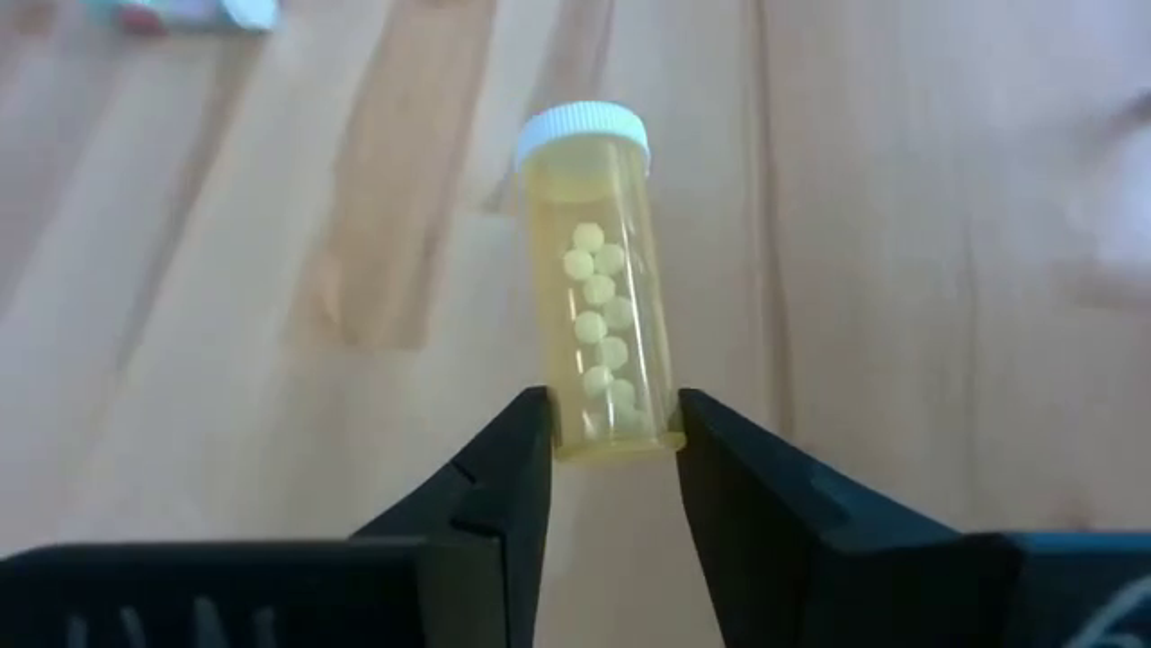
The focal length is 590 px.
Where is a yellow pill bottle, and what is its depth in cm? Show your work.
Position in the image: (581, 152)
Endpoints: (576, 103), (619, 456)
Apparent size = √((619 − 576)² + (456 − 103)²) = 356 px
Real size ≈ 6.1 cm
Distance from the camera = focal length × real size ÷ apparent size = 590 × 6.1 ÷ 356 = 10.1 cm
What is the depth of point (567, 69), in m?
0.207
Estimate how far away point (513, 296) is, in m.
0.172
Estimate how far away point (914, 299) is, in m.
0.166
